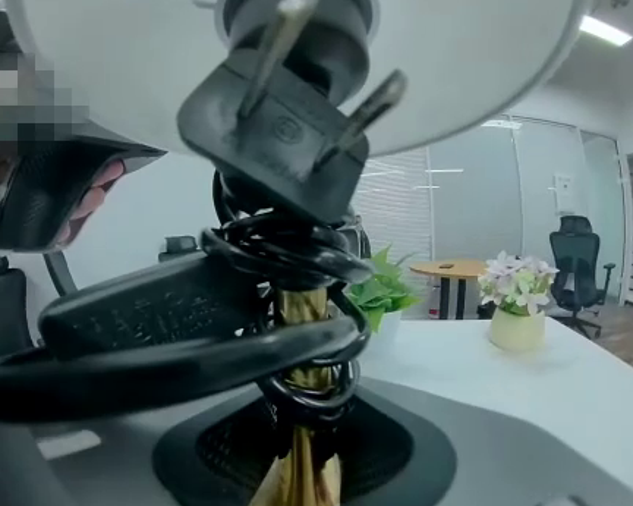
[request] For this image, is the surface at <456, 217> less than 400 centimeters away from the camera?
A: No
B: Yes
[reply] B: Yes
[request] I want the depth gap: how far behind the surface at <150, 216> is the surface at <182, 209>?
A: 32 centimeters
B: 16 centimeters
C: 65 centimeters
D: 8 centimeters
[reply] A: 32 centimeters
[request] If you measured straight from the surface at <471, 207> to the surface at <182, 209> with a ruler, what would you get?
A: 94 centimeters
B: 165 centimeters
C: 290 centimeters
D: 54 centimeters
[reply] C: 290 centimeters
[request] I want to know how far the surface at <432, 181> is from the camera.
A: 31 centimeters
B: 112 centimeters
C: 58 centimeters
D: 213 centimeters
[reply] D: 213 centimeters
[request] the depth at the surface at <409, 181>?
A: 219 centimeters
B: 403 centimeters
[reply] A: 219 centimeters
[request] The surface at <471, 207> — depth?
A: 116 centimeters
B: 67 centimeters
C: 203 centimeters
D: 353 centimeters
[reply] C: 203 centimeters
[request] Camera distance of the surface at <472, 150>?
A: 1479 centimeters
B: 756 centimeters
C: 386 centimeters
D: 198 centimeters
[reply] D: 198 centimeters
